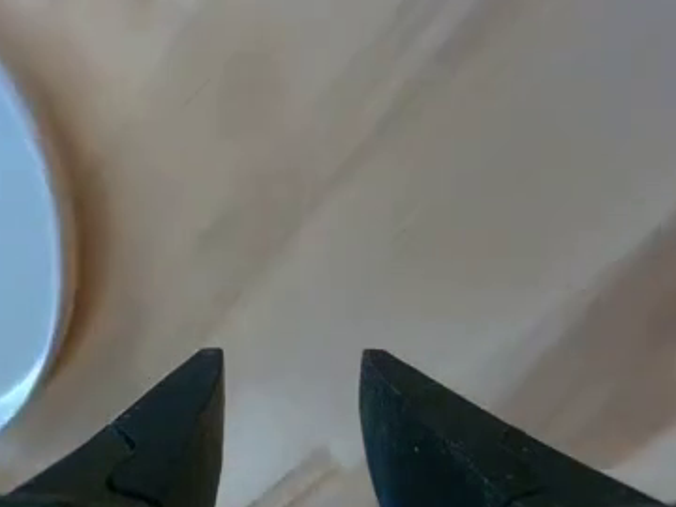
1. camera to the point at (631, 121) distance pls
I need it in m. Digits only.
0.165
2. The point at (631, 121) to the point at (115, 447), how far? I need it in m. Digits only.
0.150
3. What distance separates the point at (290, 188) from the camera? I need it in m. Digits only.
0.188
